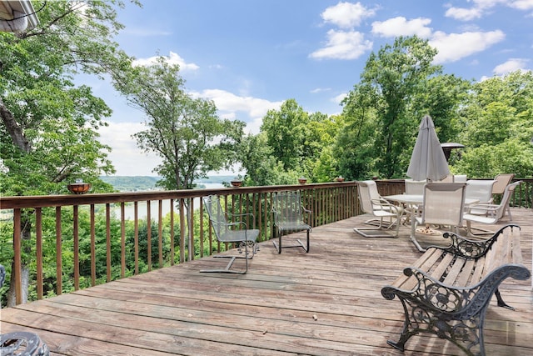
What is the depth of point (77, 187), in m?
2.61
